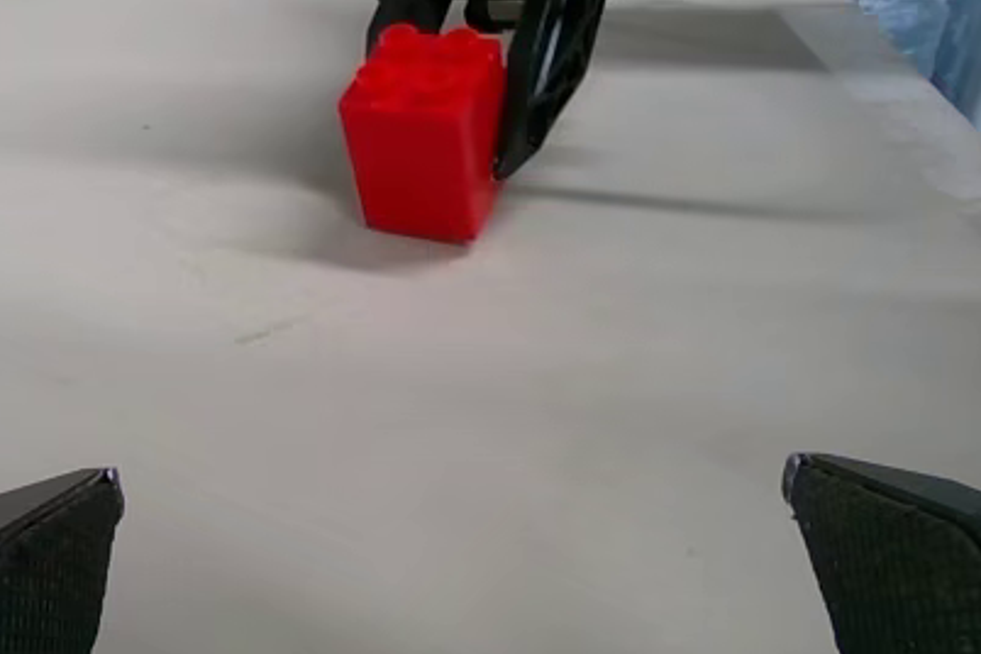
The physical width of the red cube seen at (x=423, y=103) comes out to 3.5 centimeters.
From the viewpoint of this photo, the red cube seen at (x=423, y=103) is 21.5 centimeters away.
